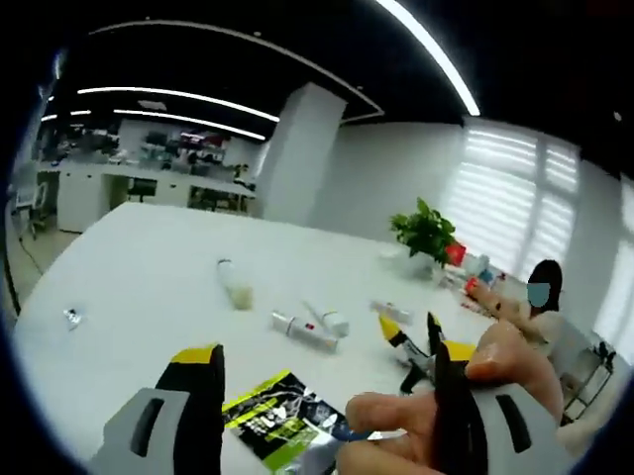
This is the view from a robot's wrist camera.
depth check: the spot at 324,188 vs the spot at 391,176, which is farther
The spot at 324,188.
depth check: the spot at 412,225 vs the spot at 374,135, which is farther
The spot at 374,135.
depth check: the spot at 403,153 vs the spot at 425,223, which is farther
The spot at 403,153.
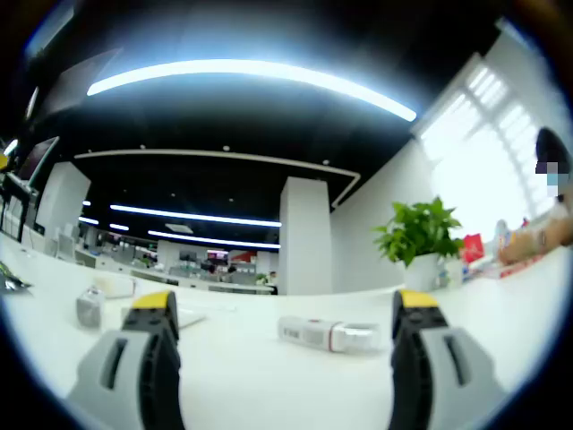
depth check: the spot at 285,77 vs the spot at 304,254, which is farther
The spot at 304,254.
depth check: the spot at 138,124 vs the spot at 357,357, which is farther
The spot at 138,124.
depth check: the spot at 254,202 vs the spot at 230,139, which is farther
The spot at 254,202.
